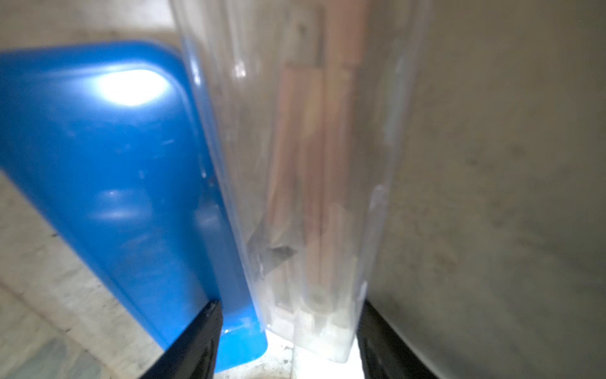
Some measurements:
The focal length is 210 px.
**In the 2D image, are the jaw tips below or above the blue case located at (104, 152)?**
below

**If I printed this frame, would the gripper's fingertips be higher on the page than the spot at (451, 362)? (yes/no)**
yes

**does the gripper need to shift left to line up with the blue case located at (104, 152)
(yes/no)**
yes

